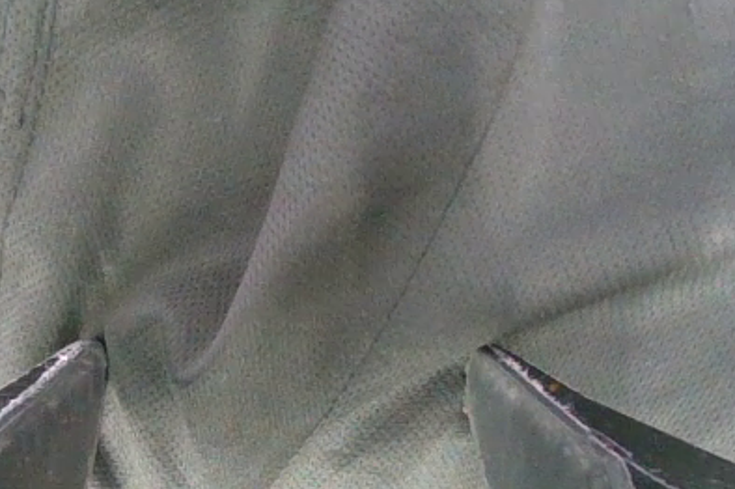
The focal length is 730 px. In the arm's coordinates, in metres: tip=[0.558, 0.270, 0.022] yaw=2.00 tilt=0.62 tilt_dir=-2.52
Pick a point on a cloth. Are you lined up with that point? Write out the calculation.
Cloth: pixel (303, 146)
Going straight down, the gripper lands at: (282, 360)
Offset right in the image ~ 0.005 m
Offset up in the image ~ 0.044 m
Image right, in the arm's axes = (cos(yaw), sin(yaw)) = (cos(2.00), sin(2.00)) = (-0.416, 0.909)
Image up, in the arm's axes = (-sin(yaw), cos(yaw)) = (-0.909, -0.416)
Move = offset right * image right + offset up * image up = 0.005 * (-0.416, 0.909) + 0.044 * (-0.909, -0.416) = (-0.042, -0.014) m
Goal = tip + move = (0.558, 0.270) + (-0.042, -0.014) = (0.516, 0.256) m
Distance to move = sqrt((-0.042)**2 + (-0.014)**2) = 0.044 m
Lined up (within 0.02 m)? 0.044 >= 0.02, so no
